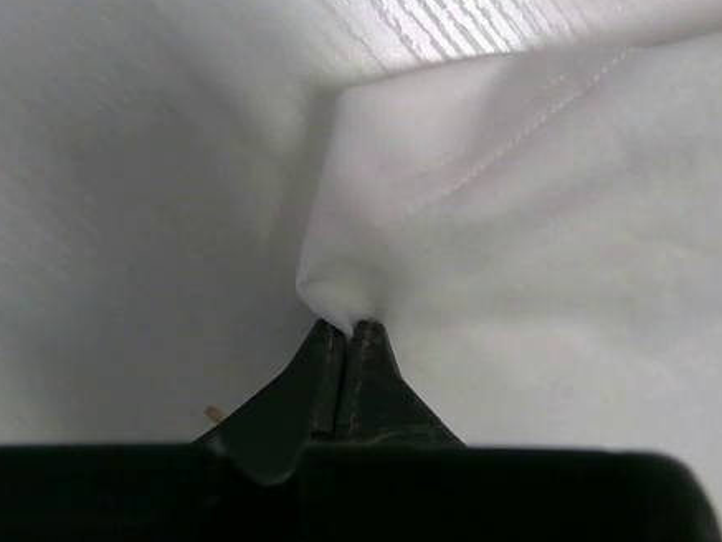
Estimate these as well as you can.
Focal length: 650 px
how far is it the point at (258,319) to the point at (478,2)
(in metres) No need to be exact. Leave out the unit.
0.08

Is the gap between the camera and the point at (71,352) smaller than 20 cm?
Yes.

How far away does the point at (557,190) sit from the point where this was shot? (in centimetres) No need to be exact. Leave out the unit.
14

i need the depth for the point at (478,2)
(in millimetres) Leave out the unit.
131

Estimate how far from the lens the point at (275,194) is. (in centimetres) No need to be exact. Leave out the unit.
14

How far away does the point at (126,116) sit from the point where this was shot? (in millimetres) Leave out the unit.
132

